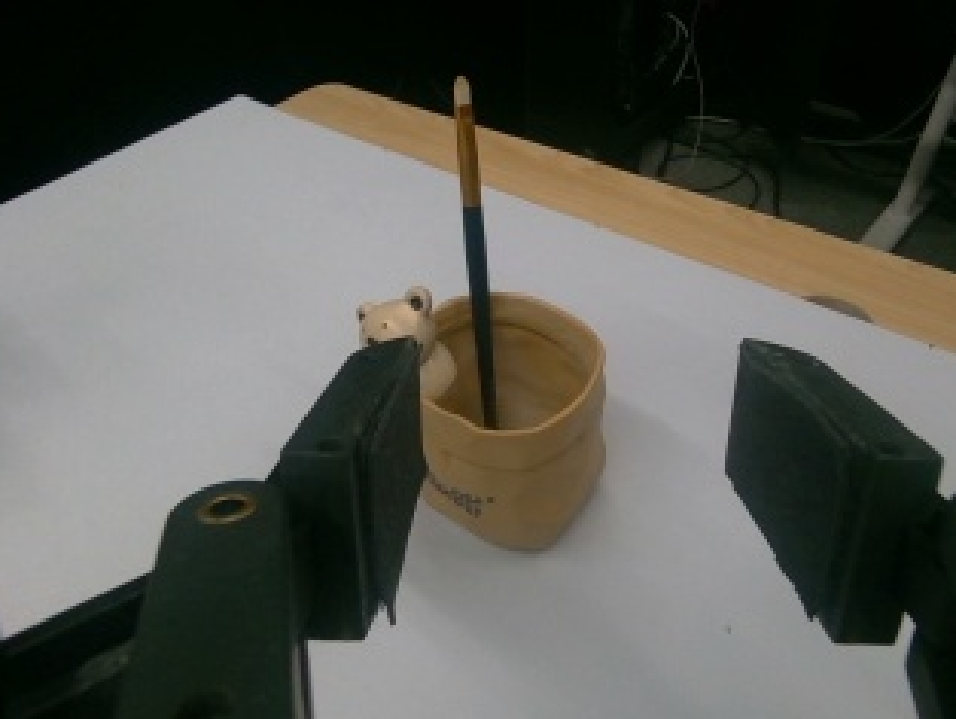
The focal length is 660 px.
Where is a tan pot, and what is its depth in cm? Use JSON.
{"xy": [513, 476], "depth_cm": 23.0}
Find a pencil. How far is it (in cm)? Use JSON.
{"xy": [464, 114], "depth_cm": 23.0}
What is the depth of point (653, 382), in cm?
33.1
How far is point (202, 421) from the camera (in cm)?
33.4
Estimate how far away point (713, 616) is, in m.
0.246
